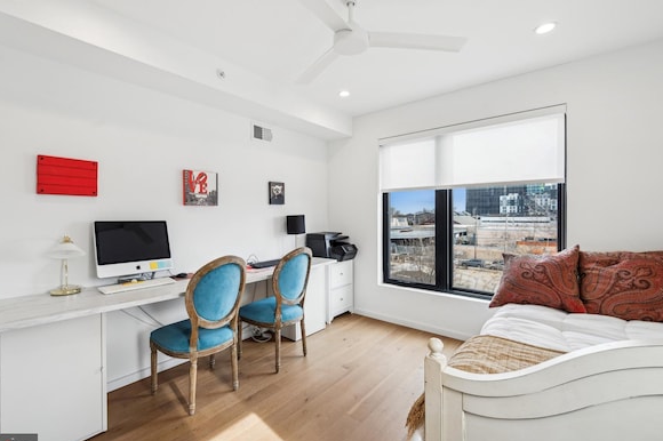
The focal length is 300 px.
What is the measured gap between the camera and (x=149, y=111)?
2.47 metres

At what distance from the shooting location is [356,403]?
2132 mm

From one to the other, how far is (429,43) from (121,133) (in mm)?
2307

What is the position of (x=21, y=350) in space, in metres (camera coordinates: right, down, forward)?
(-1.61, 0.67, 1.55)

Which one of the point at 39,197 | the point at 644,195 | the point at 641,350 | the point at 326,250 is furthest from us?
the point at 326,250

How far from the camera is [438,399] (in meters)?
1.00

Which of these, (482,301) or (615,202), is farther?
(482,301)

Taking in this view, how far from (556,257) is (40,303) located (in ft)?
11.2

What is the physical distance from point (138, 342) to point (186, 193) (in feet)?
4.19

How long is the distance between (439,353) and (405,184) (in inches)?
109

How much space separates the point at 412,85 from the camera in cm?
303

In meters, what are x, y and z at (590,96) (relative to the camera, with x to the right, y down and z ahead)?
(2.12, -1.02, 2.53)

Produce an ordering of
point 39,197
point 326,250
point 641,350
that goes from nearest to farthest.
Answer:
point 641,350, point 39,197, point 326,250

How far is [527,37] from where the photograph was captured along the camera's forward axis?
2242mm

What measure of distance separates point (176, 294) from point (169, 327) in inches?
16.0

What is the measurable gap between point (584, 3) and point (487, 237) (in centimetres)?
196

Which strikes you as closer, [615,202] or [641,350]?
[641,350]

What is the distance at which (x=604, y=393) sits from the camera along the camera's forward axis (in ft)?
2.79

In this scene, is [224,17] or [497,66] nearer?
[224,17]

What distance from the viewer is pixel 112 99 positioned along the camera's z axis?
7.44ft

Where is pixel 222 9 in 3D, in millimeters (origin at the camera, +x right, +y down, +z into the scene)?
(-700, -1350, 1906)

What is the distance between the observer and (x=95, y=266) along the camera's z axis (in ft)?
7.18

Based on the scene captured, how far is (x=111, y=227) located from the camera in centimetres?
219
